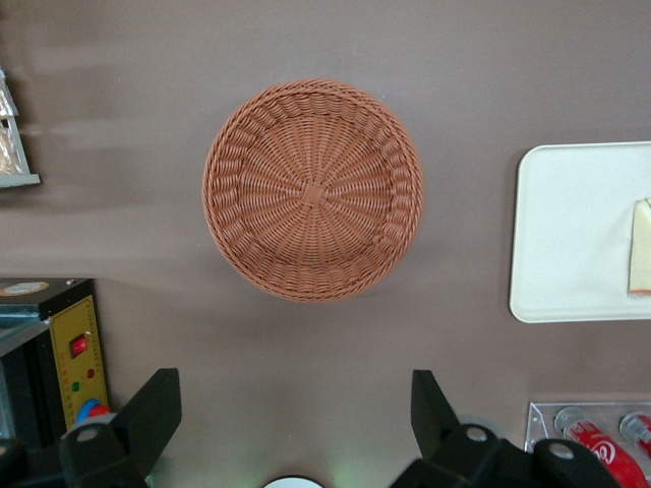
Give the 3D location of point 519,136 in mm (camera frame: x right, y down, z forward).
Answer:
(269, -159, 553)

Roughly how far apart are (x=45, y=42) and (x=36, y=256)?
1.012ft

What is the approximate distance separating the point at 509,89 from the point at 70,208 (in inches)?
25.81

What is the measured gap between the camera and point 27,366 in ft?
1.613

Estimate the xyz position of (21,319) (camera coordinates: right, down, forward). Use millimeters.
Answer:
(-384, 88, 491)

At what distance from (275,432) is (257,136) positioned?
481mm

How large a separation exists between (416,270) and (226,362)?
13.26 inches

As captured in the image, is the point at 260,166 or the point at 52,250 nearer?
the point at 260,166

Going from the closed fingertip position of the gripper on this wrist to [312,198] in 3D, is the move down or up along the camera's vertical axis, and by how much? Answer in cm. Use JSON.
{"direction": "up", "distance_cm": 12.4}

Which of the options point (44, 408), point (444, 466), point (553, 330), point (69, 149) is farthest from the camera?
point (553, 330)

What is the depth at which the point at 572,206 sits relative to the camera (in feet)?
1.872

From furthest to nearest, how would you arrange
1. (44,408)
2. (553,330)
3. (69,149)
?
(553,330) → (69,149) → (44,408)

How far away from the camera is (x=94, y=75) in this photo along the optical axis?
545 mm

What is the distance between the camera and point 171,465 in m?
0.682

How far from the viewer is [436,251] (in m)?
0.591

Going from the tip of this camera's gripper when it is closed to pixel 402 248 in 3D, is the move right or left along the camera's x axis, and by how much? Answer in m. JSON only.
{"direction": "right", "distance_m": 0.112}

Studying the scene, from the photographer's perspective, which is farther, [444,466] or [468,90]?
[468,90]

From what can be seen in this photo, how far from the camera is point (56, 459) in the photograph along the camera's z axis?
0.101 meters

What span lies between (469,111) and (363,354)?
1.296 ft

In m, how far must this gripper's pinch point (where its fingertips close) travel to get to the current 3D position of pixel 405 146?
0.398

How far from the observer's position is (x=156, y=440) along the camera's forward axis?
12.7cm

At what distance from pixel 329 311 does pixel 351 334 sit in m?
0.053

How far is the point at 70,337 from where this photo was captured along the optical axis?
55.0cm

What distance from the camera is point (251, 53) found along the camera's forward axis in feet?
1.755

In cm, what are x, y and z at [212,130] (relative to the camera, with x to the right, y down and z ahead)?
(-16.5, -16.8, 55.8)

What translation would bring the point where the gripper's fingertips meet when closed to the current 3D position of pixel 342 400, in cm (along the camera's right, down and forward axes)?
(3.5, 19.6, 48.5)

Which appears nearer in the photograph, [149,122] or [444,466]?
[444,466]
